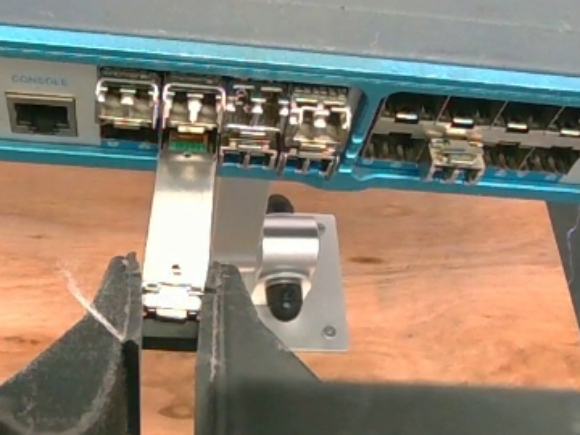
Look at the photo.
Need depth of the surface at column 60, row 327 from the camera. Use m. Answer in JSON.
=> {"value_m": 0.424}
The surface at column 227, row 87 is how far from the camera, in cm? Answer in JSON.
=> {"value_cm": 15.4}
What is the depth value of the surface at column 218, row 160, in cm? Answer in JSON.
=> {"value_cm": 16.9}
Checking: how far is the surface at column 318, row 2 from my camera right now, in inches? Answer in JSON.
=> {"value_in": 6.5}
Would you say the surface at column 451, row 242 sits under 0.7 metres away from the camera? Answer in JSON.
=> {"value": true}
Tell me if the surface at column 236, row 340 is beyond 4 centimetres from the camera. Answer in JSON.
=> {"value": true}
